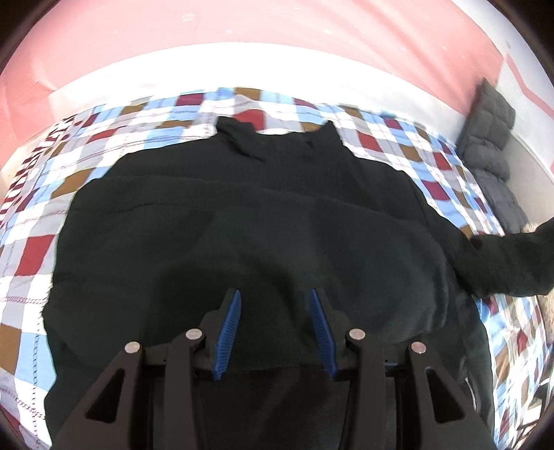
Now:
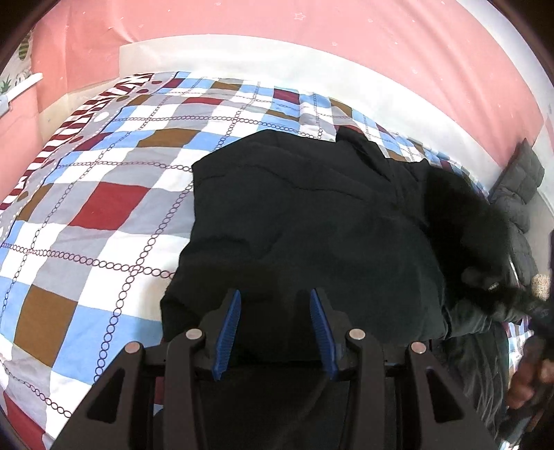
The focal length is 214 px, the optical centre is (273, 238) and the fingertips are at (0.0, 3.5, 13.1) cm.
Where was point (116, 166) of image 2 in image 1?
[37, 221]
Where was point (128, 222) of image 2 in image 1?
[42, 265]
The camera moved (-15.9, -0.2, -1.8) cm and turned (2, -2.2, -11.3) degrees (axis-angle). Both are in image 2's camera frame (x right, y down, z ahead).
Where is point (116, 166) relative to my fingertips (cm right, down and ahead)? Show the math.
In image 1: (37, 221)
Lens distortion: too large to triangulate
Depth by eye ≈ 21.3 cm
Right of the camera ≈ -20.7 cm
Down from the camera ≈ -9.5 cm
Offset = (right, down, depth) - fingertips = (-20.7, -9.5, 21.3) - (0.0, 3.5, 13.1) = (-20.7, -13.0, 8.2) cm
Would the fingertips close on that exact spot? no
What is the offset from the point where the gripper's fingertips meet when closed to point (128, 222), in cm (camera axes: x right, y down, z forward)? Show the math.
In image 1: (42, 265)
Lens distortion: too large to triangulate
Depth by eye ≈ 18.0 cm
Right of the camera ≈ -14.7 cm
Down from the camera ≈ -1.6 cm
Offset = (right, down, depth) - fingertips = (-14.7, -1.6, 18.0) - (0.0, 3.5, 13.1) = (-14.7, -5.1, 4.9) cm
Would the fingertips close on that exact spot? no
